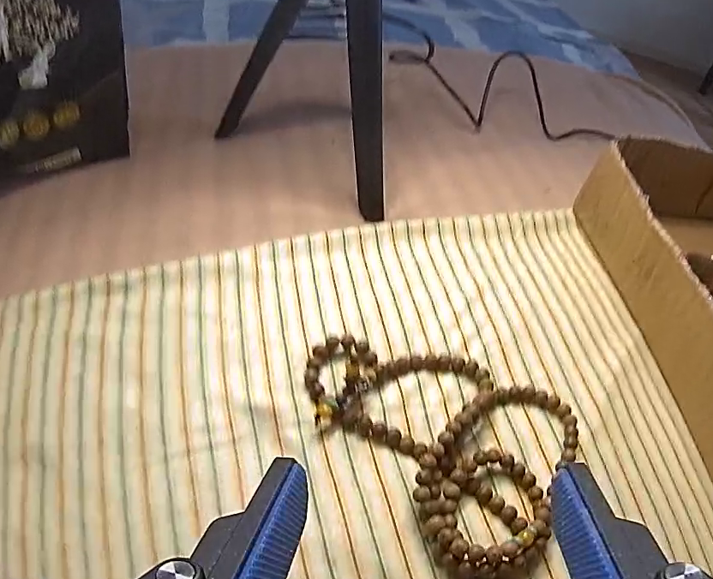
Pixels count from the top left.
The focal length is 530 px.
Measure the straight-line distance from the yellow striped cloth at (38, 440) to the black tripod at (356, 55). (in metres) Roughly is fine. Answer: 0.24
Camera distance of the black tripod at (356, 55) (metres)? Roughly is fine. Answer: 0.26
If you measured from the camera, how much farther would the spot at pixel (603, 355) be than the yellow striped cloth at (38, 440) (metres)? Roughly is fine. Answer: 0.07
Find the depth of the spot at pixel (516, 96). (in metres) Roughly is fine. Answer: 0.44
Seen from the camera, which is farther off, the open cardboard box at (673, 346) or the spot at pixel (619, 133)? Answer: spot at pixel (619, 133)
